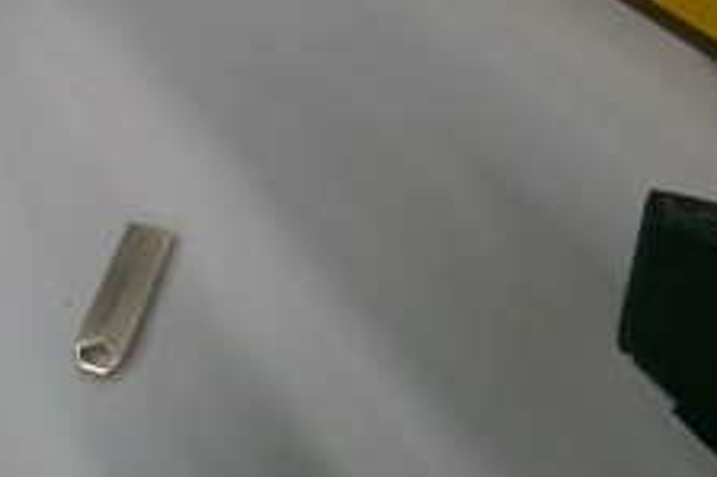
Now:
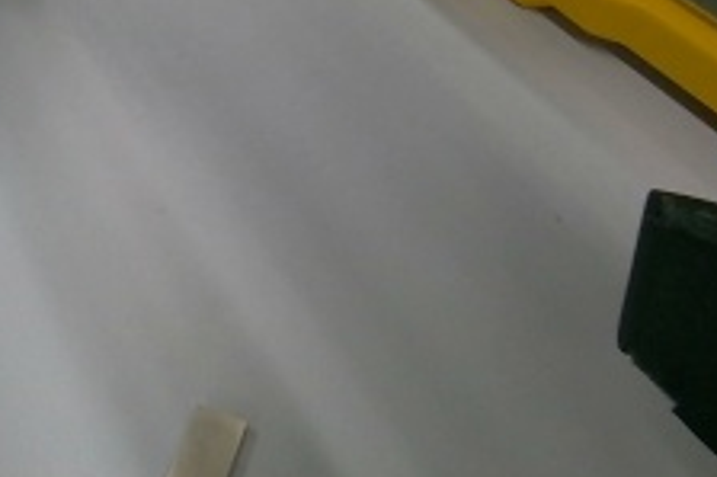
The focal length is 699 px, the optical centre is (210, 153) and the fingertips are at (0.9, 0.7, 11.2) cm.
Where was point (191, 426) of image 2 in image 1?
[125, 237]
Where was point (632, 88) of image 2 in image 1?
out of view
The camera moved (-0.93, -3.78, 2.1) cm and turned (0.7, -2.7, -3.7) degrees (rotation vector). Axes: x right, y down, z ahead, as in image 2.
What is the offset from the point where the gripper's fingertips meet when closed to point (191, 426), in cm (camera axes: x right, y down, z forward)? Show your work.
Same point in image 1: (125, 237)
Lens distortion: small
With the camera's turn undone = (125, 237) rotated by (-0.7, 2.7, 3.7) degrees = (153, 241)
Disparity in y = 241 − 426 = -185 px
Pixels from centre = 241 − 153 = 88 px
Depth = (focal length × move down − pixels from centre × move ahead) ÷ disparity = (699 × (-3.78) − 88 × 2.1) ÷ (-185) = (-2642.22 − 184.8) ÷ (-185) = -2827.02 ÷ (-185) = 15.3 cm
Right of the camera = (x − centre x) × depth ÷ focal length = (191 − 210) × 15.3 ÷ 699 = -0.4 cm
Down from the camera = (y − centre y) × depth ÷ focal length = (426 − 153) × 15.3 ÷ 699 = 6.0 cm
Offset = (right, down, depth) − fingertips = (-0.4, 6.0, 15.3) − (0.9, 0.7, 11.2) = (-1.3, 5.3, 4.1) cm
Is that point where the fingertips would close? no
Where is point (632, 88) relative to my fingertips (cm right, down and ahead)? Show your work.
Same point in image 1: out of view, so can't triangulate
Estimated depth ≈ 20.1 cm
Right of the camera ≈ 12.3 cm
Down from the camera ≈ -1.9 cm
Offset = (right, down, depth) − fingertips = (12.3, -1.9, 20.1) − (0.9, 0.7, 11.2) = (11.4, -2.6, 8.9) cm
Is that point where the fingertips would close? no
